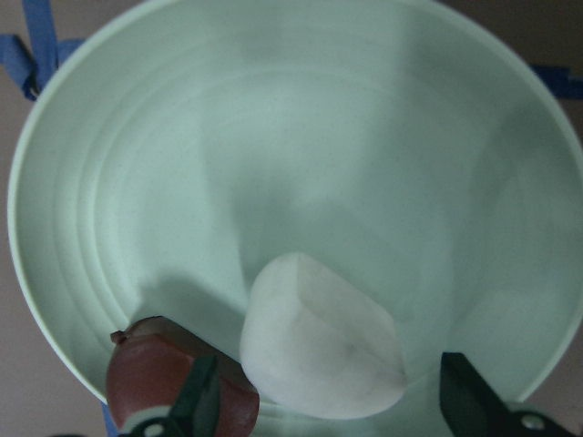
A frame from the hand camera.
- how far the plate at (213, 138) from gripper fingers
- The plate at (213, 138) is 9.6 centimeters away.
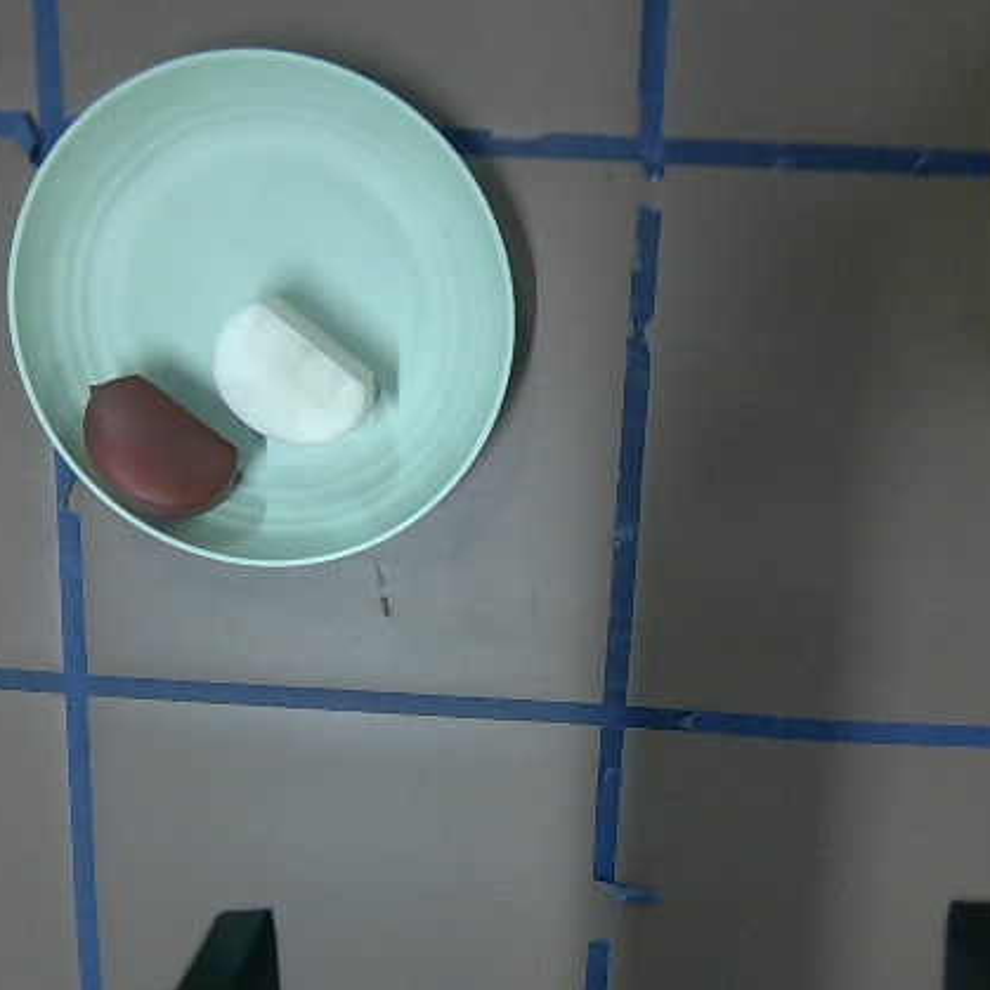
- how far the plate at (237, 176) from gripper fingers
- The plate at (237, 176) is 36.5 centimeters away.
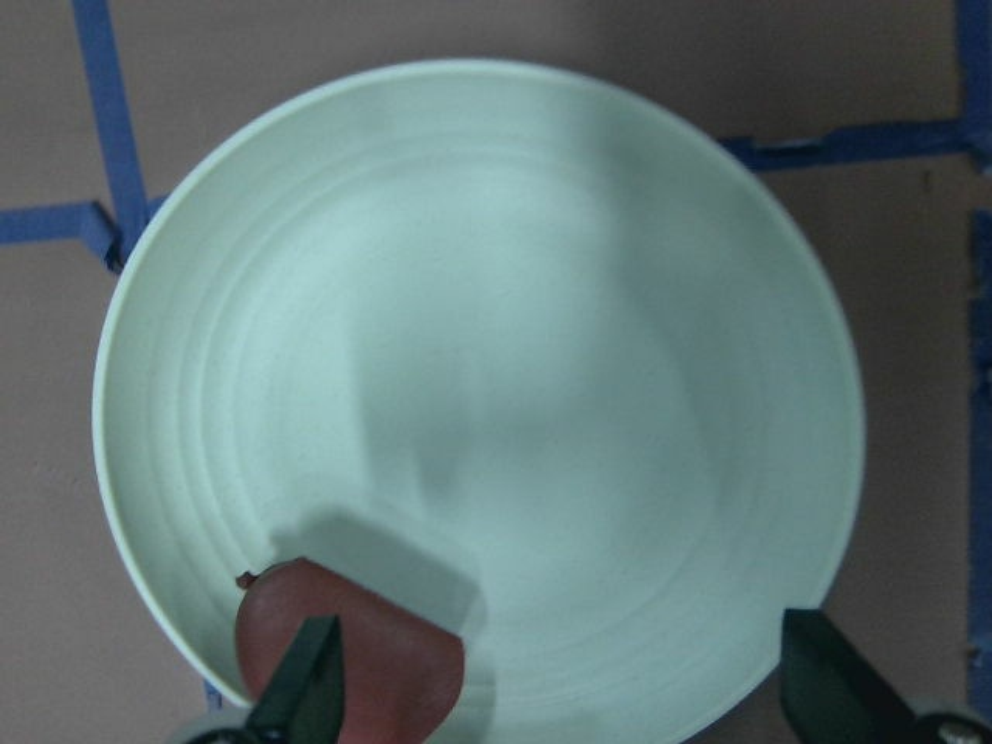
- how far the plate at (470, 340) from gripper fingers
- The plate at (470, 340) is 8.3 centimeters away.
